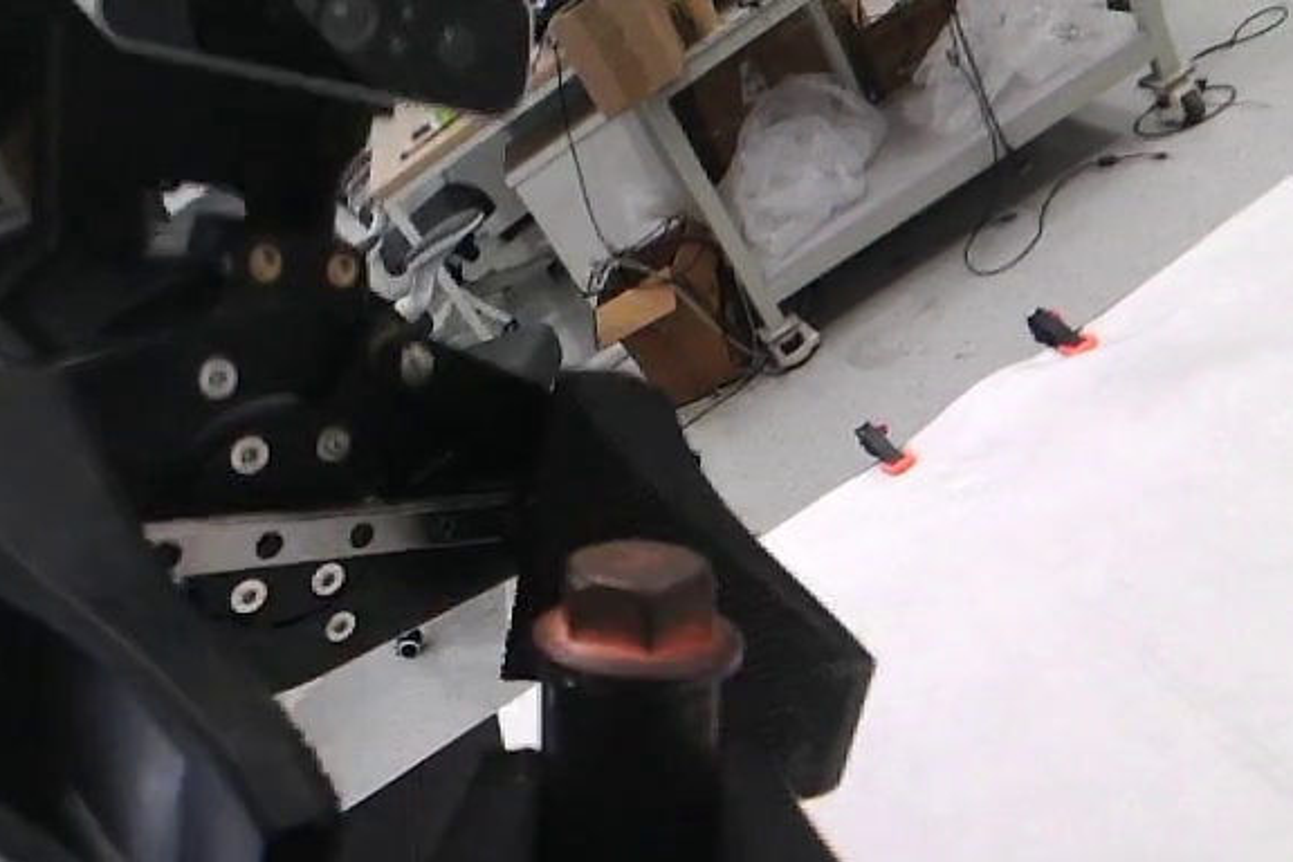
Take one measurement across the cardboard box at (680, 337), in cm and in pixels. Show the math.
True span ~ 29.3 cm
Edge pixels: (648, 278), (709, 391)
Apparent span = sqrt((709 - 648)**2 + (391 - 278)**2) = 128 px
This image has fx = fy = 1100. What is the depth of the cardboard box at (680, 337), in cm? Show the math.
Distance = focal length * true span / apparent span = 1100 * 29.3 / 128 = 251.8 cm
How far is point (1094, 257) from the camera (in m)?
2.105
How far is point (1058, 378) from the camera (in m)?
0.655
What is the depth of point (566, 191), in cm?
257.9
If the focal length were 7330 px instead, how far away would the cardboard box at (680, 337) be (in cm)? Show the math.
Distance = focal length * true span / apparent span = 7330 * 29.3 / 128 = 1677.9 cm
